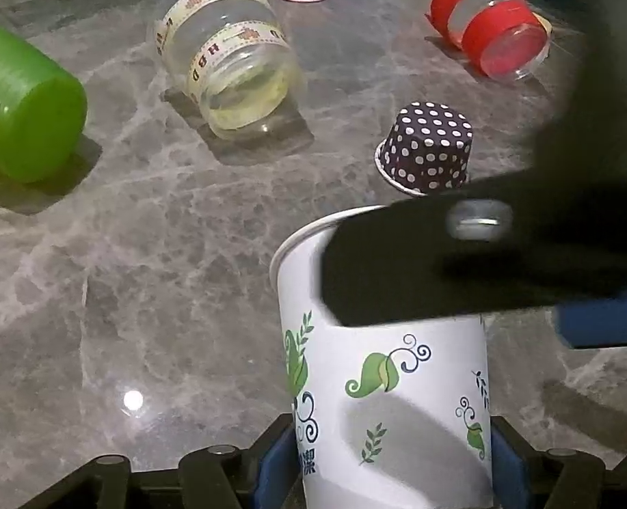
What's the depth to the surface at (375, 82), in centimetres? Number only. 30.9
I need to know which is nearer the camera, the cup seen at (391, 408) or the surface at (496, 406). cup seen at (391, 408)
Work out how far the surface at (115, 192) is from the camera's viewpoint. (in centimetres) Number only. 23.0
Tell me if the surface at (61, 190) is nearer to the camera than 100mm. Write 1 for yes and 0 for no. 0
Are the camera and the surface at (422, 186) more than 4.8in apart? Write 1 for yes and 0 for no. 1
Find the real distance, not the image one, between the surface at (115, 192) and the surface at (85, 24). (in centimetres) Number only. 21.2
